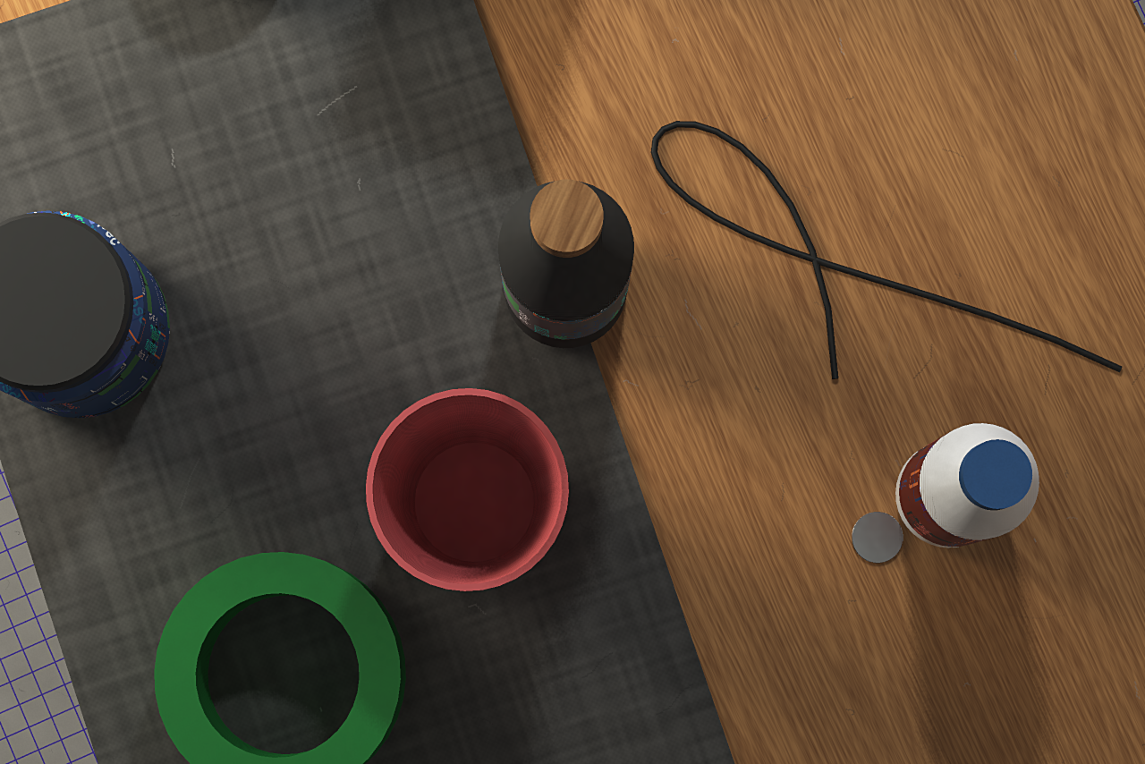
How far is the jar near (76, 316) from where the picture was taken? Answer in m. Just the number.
1.30

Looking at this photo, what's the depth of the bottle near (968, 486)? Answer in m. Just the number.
1.26

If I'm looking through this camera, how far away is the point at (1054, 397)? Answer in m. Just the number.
1.42

